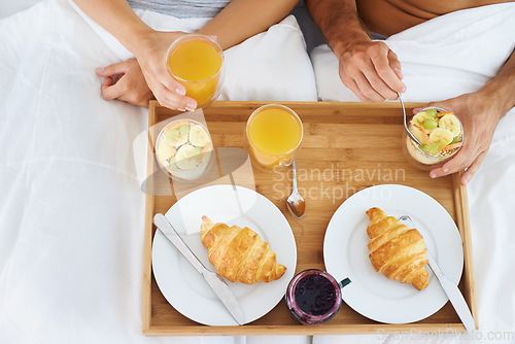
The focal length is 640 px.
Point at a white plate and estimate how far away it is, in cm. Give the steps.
Location: (193, 281)
Edges: (175, 308), (267, 199)
Size in pixels = sqrt((267 - 175)^2 + (308 - 199)^2) = 143 px
Real size ≈ 20.5 cm
Distance = focal length * real size / size in pixels = 640 * 20.5 / 143 = 91.7 cm
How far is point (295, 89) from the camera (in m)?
1.060
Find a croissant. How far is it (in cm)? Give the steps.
Location: (239, 253)
Edges: (201, 229), (278, 278)
Size in pixels = sqrt((278 - 201)^2 + (278 - 229)^2) = 91 px
Real size ≈ 12.8 cm
Distance = focal length * real size / size in pixels = 640 * 12.8 / 91 = 90.0 cm
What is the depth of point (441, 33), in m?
1.071
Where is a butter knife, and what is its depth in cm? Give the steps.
Location: (448, 288)
Edges: (404, 215), (475, 330)
Size in pixels = sqrt((475 - 404)^2 + (330 - 215)^2) = 135 px
Real size ≈ 18.8 cm
Distance = focal length * real size / size in pixels = 640 * 18.8 / 135 = 89.1 cm
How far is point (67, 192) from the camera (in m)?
0.945
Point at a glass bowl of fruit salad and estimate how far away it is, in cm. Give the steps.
Location: (433, 137)
Edges: (412, 164), (452, 112)
Size in pixels = sqrt((452 - 412)^2 + (164 - 112)^2) = 66 px
Real size ≈ 9.7 cm
Distance = focal length * real size / size in pixels = 640 * 9.7 / 66 = 94.1 cm
